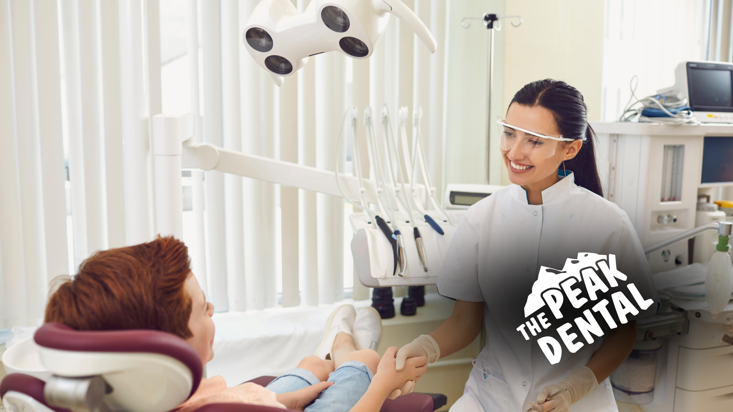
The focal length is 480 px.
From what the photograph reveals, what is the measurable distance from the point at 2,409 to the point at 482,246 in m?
1.44

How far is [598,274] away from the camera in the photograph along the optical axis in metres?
1.03

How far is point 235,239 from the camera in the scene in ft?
6.47

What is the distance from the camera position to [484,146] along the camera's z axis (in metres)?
2.16

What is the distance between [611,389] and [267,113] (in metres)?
1.52

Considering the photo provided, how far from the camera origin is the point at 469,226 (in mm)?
1182

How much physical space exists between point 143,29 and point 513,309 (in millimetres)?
1629

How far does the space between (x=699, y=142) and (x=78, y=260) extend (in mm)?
2347

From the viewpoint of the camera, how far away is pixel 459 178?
7.32 ft

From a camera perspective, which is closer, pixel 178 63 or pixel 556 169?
pixel 556 169

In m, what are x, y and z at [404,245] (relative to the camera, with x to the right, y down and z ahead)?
(0.11, 0.11, 1.33)

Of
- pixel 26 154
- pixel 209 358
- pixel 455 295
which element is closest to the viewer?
pixel 209 358

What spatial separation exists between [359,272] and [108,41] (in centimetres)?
128

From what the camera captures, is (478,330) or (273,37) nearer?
(273,37)

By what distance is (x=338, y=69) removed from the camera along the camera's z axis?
2027mm

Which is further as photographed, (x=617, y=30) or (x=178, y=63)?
(x=617, y=30)

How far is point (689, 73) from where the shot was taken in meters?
1.81

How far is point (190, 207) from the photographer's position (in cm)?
239

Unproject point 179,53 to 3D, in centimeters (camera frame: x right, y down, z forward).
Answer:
(-76, -62, 192)

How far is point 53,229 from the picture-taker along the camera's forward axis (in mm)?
1767

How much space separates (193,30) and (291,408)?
1.49 m

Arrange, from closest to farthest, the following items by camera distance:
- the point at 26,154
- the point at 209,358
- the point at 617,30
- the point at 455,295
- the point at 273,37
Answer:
the point at 209,358
the point at 273,37
the point at 455,295
the point at 26,154
the point at 617,30

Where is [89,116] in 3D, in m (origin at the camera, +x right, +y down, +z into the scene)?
(-1.02, -0.33, 1.75)
